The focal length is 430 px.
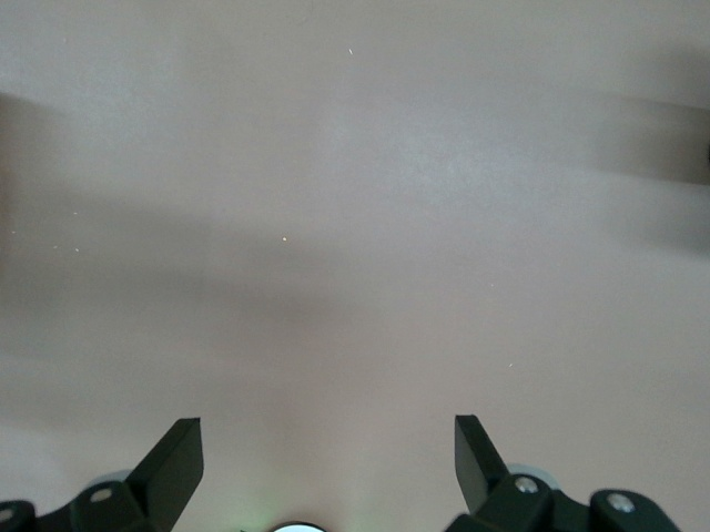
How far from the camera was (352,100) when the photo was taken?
0.59 meters

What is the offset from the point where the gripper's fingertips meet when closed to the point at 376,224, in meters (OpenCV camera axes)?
(0.038, -0.123, 0.460)

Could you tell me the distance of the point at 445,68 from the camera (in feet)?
1.91

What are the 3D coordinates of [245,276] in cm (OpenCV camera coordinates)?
(-16.8, 1.3, 64.3)

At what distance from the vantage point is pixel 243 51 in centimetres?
58.7

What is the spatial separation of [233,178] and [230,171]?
0.01 meters

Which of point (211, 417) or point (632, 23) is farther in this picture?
point (211, 417)

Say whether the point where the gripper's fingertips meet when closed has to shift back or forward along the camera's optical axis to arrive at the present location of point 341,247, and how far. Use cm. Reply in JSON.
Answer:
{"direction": "forward", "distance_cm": 46.7}

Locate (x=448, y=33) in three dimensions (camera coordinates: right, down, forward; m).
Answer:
(0.123, -0.316, 0.575)

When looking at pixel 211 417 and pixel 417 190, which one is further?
pixel 211 417

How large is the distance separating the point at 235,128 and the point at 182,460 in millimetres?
552

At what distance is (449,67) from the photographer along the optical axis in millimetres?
583

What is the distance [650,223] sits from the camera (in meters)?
0.61

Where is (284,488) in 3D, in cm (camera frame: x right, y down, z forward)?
(-12.1, 36.6, 70.7)

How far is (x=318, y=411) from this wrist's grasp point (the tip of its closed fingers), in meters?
0.55

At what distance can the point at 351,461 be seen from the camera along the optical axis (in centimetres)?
69.3

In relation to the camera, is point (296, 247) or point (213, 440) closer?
point (296, 247)

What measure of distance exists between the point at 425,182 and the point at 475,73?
0.525ft

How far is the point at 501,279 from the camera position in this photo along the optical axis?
2.071 feet

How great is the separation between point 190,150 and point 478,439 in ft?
1.97

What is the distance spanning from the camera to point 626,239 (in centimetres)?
61.5

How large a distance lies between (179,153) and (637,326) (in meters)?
0.72

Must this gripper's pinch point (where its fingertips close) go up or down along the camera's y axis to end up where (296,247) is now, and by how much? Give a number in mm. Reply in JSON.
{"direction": "up", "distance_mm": 89}

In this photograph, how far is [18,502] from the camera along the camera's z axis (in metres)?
0.10

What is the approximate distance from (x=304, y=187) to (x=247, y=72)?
175mm
